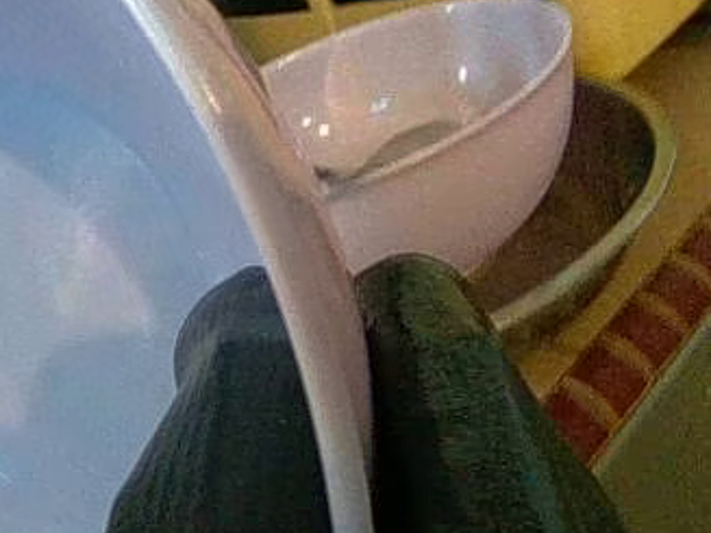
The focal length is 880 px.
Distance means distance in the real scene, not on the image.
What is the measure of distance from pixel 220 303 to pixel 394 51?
26.4 centimetres

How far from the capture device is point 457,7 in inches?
12.24

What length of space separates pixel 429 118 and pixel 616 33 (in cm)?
7.0

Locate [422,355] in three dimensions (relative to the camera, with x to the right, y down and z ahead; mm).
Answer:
(5, 7, 71)

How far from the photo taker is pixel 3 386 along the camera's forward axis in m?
0.121

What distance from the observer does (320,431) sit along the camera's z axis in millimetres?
62

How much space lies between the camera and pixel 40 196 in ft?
0.371

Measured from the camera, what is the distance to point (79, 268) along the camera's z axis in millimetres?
115

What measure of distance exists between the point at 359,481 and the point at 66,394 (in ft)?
0.230

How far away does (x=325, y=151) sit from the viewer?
326 millimetres

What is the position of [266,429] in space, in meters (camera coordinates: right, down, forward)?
(-0.006, 0.011, 0.062)

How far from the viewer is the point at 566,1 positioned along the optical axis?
0.300 metres

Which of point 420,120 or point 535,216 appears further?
point 420,120

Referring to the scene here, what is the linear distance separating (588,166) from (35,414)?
0.644ft

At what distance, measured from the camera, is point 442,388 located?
6.7cm

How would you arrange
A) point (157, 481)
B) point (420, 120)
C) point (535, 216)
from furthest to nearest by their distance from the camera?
point (420, 120), point (535, 216), point (157, 481)

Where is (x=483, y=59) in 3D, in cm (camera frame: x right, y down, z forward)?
(4.3, -7.0, 29.9)

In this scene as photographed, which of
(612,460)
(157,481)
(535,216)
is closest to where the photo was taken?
(157,481)

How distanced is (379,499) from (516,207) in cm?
18.6

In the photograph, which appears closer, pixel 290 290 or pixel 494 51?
pixel 290 290

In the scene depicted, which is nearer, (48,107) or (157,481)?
(157,481)

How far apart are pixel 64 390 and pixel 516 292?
14.9cm

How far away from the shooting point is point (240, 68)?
0.069m
